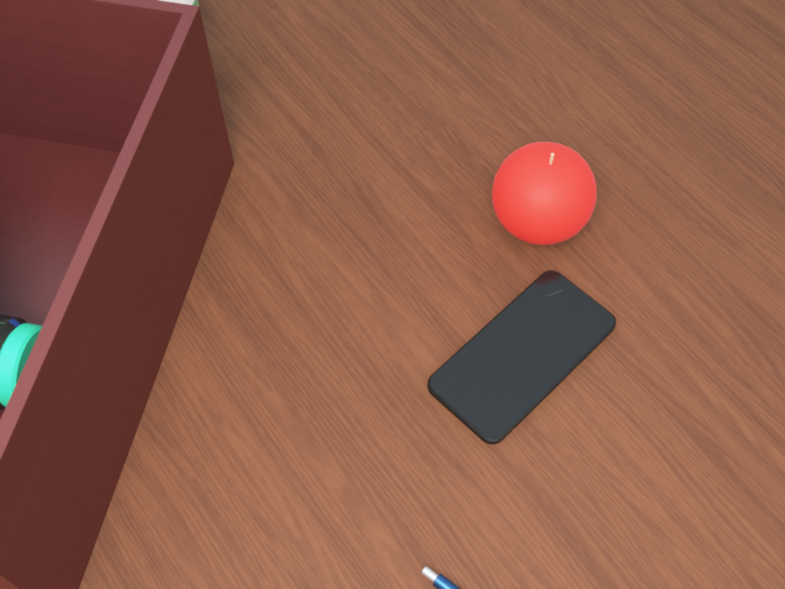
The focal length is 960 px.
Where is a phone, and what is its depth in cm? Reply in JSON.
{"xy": [520, 357], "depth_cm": 69.6}
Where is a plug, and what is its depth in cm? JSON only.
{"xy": [438, 580], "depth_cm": 61.1}
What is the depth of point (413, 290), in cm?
73.5
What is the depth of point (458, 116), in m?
0.826
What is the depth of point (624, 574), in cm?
62.2
